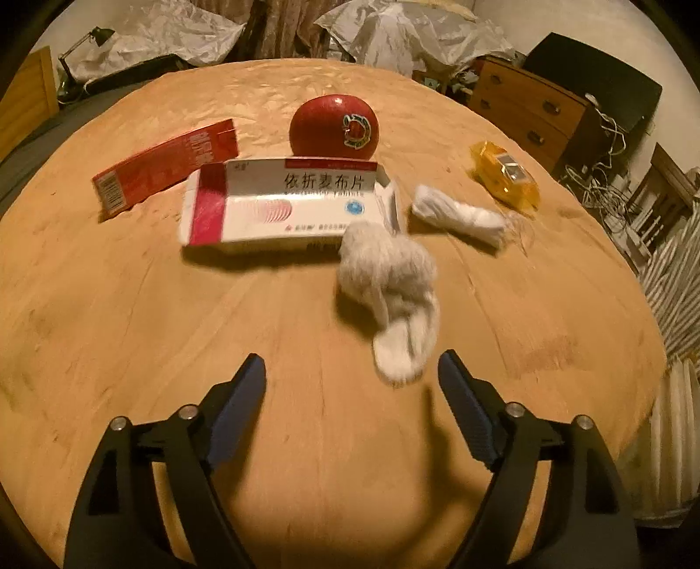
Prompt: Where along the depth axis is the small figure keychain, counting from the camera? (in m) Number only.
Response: No small figure keychain visible

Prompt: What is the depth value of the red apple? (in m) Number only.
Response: 0.177

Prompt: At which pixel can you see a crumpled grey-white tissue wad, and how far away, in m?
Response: (390, 280), 0.125m

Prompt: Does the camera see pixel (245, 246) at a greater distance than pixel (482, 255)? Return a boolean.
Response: False

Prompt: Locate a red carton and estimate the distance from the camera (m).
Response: (166, 164), 0.162m

